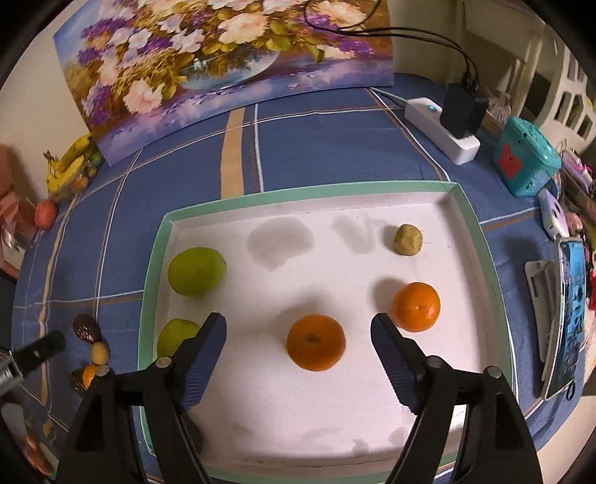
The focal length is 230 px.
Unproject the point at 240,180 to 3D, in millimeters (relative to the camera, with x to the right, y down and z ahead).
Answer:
(-61, -80, 232)

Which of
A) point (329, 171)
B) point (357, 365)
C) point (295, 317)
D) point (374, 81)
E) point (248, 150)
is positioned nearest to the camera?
point (357, 365)

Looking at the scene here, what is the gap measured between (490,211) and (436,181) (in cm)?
9.0

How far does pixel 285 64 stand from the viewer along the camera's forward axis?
0.266 meters

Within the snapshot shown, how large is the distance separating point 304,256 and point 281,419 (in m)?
0.131

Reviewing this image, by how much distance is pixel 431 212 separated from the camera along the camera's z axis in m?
0.190

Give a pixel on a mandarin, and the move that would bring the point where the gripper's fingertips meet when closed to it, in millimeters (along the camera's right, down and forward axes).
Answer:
(316, 343), offset (10, 15, -1)

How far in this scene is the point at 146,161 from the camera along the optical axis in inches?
11.71

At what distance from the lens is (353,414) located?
131 mm

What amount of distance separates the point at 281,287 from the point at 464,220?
174mm

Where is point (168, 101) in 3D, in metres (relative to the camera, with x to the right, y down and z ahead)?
(-0.216, -0.260, 0.274)

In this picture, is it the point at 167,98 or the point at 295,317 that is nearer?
the point at 295,317

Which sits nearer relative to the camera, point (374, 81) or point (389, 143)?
point (389, 143)

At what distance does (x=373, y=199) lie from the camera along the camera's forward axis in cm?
19.2

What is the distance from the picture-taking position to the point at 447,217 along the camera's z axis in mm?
184

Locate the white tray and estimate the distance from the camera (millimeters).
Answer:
[254,310], 174 millimeters

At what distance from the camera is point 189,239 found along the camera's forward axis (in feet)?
0.694

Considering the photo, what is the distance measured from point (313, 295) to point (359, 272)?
0.041 metres

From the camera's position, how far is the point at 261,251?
0.641 ft
